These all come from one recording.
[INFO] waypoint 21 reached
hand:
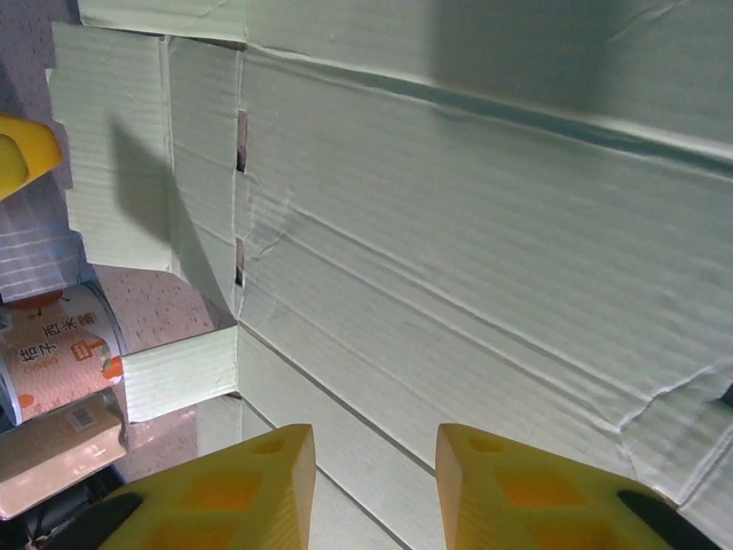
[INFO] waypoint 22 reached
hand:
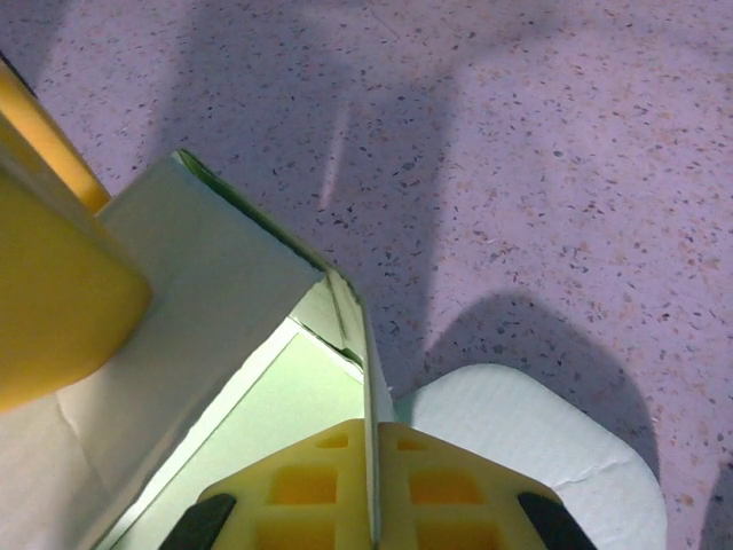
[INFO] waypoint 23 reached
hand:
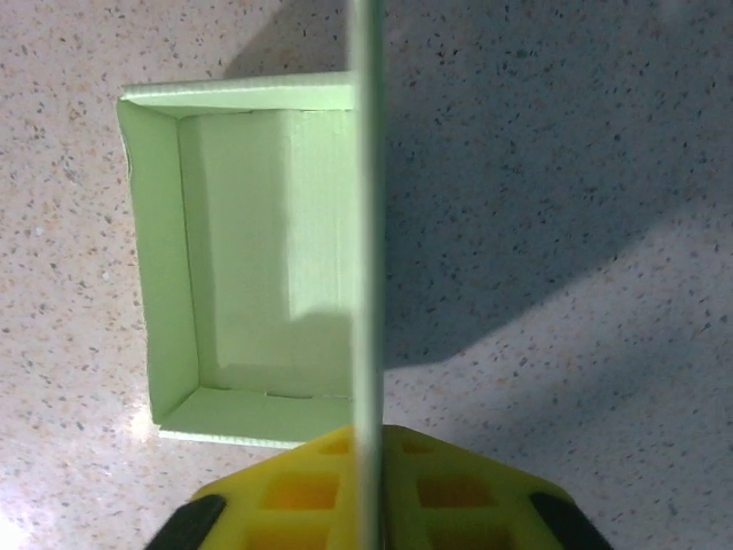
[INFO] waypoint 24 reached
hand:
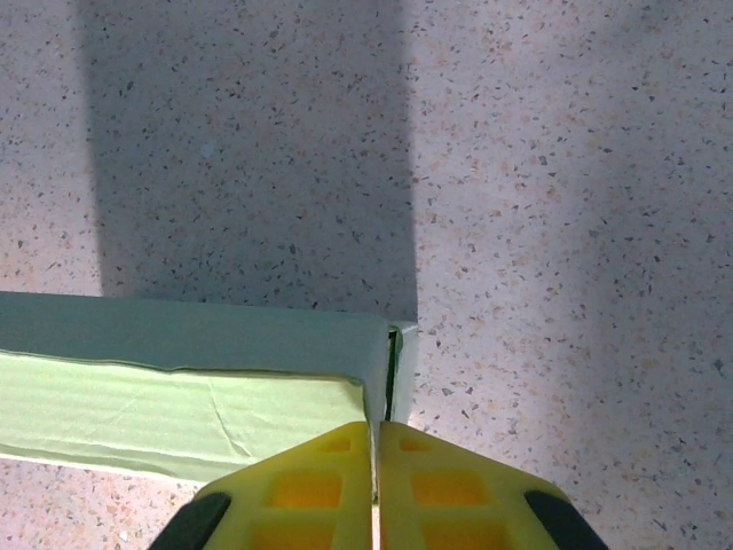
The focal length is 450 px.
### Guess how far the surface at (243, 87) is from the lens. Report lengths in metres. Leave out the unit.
0.235

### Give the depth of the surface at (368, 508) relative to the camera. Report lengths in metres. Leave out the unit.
0.062

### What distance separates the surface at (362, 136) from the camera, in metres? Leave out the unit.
0.220

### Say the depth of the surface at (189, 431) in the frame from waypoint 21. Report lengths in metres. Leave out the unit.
0.260

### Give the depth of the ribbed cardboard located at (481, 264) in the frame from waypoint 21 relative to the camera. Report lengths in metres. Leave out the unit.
0.105

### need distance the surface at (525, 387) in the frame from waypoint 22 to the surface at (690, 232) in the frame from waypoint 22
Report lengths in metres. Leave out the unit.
0.092

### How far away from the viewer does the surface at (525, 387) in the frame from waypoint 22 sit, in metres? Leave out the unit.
0.145

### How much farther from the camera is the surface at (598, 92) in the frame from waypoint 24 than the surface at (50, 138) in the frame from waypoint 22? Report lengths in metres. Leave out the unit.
0.126

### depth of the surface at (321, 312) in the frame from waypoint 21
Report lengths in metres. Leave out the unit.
0.148

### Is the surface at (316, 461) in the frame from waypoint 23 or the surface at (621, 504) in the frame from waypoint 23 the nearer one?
surface at (316, 461) in the frame from waypoint 23

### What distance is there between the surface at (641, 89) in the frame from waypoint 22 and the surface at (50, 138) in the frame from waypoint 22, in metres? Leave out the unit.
0.222

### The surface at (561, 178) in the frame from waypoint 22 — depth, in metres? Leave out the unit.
0.183

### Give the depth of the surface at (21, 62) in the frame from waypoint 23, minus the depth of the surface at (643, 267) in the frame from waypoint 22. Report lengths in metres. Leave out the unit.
0.057

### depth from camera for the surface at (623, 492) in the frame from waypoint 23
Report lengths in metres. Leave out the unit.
0.244

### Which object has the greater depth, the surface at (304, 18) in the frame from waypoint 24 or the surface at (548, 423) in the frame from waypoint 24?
surface at (304, 18) in the frame from waypoint 24

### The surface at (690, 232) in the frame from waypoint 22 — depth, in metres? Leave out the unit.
0.168

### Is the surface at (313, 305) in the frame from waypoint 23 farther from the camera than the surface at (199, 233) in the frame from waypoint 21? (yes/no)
Yes.

